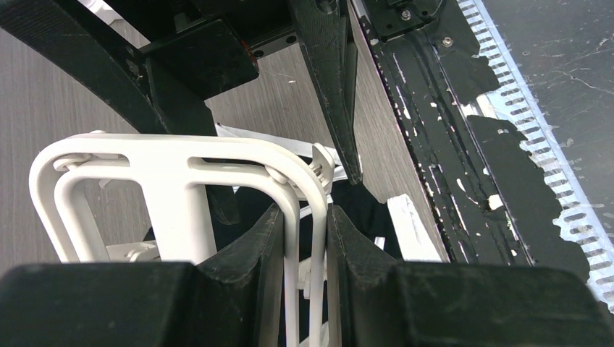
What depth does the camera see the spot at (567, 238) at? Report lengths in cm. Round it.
27 cm

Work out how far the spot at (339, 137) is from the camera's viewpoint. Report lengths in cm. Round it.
14 cm

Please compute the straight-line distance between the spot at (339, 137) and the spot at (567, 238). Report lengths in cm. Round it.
27 cm

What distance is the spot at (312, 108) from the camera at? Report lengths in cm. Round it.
36 cm

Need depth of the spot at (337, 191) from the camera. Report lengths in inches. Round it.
13 in

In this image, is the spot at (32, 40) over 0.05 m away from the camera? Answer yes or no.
yes

